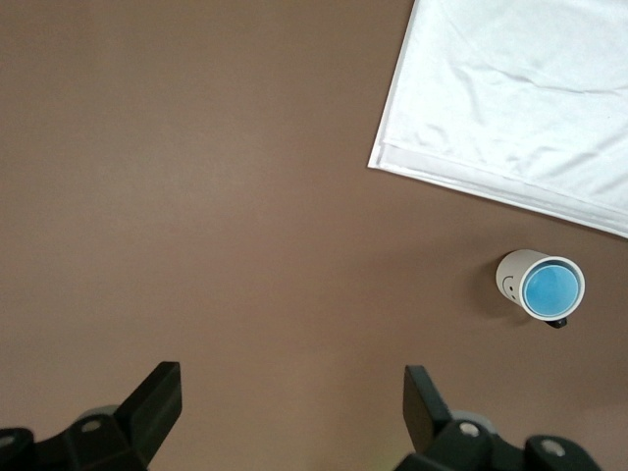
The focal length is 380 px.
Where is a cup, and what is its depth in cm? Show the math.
Position in the image: (540, 282)
Opposite edges: (532, 316), (546, 254)
Size in the image = sqrt((546 - 532)^2 + (316 - 254)^2) = 64 px
True size: about 9.1 cm
Distance from the camera = focal length * true size / size in the image = 380 * 9.1 / 64 = 54.0 cm
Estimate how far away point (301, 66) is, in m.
0.58
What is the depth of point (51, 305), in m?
0.64
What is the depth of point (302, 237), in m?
0.62
